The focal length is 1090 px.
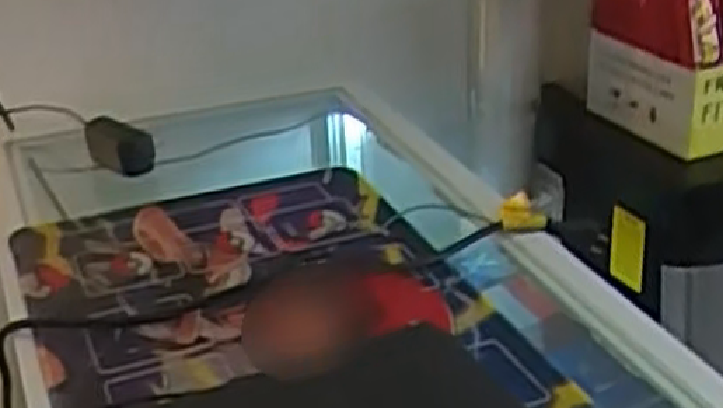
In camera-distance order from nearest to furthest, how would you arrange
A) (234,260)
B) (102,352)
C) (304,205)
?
(102,352)
(234,260)
(304,205)

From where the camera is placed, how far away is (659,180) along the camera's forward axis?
1.107 m

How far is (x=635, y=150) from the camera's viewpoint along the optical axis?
1155mm

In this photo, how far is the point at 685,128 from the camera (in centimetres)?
108.1

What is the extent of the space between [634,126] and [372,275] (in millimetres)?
462

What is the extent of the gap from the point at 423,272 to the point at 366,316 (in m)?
0.081

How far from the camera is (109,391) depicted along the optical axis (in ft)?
2.249

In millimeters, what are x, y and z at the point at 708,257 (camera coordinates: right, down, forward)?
(345, 53, 1069)

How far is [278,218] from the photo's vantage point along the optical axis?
0.902 meters

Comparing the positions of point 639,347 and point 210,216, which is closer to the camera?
point 639,347

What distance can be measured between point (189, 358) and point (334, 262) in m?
0.155

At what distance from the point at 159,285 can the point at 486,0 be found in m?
0.450

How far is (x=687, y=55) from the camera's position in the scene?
107.1 cm

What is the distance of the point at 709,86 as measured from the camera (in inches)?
41.85

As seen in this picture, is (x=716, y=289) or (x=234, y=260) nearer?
(x=234, y=260)

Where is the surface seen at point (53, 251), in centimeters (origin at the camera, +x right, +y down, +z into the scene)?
(-24.3, 3.8, 87.4)

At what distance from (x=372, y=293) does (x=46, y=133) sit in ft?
1.534

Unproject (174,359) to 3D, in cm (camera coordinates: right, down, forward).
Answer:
(-12.1, 10.1, 71.5)

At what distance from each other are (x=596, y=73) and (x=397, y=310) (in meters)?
0.539

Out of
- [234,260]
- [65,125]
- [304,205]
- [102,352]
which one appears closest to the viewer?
[102,352]

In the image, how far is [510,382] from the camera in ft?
2.230

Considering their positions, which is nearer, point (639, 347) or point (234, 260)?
point (639, 347)

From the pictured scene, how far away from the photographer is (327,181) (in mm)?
965
